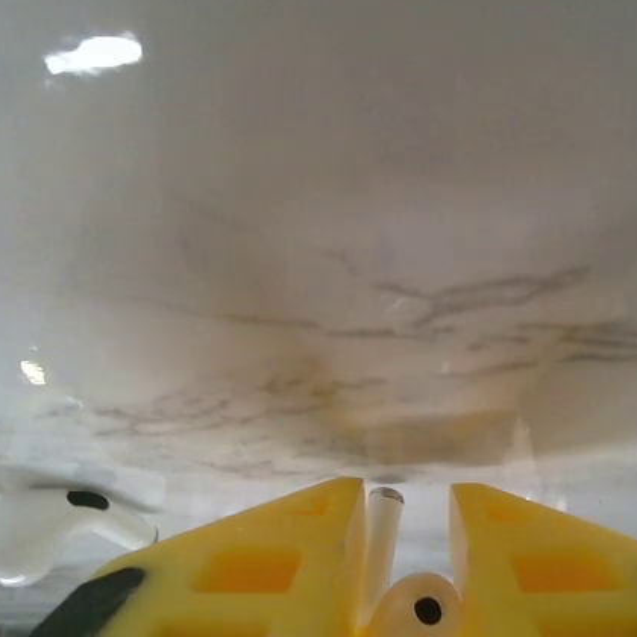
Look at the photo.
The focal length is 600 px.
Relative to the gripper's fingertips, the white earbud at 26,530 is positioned 6.4 centimetres to the left, 1.0 centimetres down and 0.3 centimetres forward.
